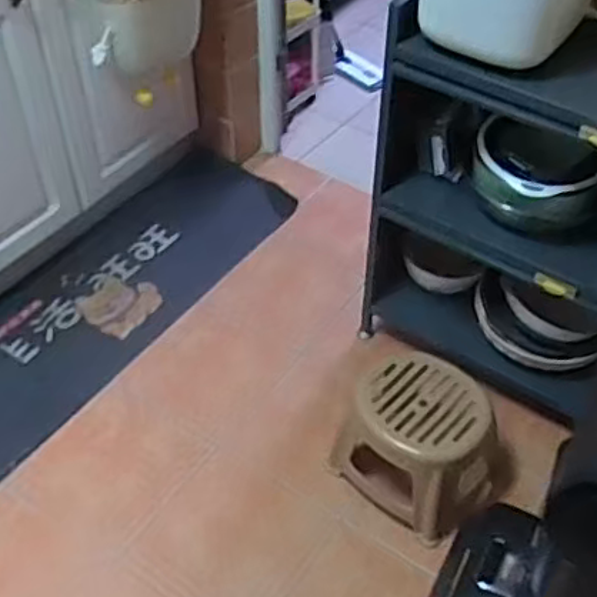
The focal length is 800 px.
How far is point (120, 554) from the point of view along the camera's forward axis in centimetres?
142.5

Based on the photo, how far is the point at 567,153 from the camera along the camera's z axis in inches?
52.61

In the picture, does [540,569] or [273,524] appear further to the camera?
[273,524]

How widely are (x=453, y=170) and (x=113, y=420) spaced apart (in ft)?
2.701

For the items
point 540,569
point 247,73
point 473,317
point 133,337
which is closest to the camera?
point 540,569

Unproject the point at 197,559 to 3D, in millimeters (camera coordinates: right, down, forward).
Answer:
(-178, 464, 1428)

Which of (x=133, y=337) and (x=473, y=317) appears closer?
(x=473, y=317)

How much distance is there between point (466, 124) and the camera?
4.645ft

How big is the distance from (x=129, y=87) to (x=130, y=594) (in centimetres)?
104.3

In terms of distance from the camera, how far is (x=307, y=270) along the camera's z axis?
184.2cm

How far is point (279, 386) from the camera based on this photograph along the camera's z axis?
65.36 inches

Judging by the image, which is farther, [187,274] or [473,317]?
[187,274]

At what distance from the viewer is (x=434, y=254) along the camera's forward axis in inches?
61.89

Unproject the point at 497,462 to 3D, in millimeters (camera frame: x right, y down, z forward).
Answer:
(372, 305, 1473)

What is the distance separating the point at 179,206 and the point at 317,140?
0.598 metres

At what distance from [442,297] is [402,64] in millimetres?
505

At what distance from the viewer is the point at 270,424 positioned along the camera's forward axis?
160.1 cm

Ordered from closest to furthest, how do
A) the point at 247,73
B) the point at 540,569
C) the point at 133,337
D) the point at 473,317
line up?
the point at 540,569 < the point at 473,317 < the point at 133,337 < the point at 247,73

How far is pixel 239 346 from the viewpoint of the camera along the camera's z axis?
1727 millimetres

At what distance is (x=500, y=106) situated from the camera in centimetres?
122.8

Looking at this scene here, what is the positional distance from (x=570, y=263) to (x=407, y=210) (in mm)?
310

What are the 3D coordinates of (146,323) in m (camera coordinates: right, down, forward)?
(-0.336, 0.056, 1.790)

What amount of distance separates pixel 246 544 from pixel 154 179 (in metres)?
0.932
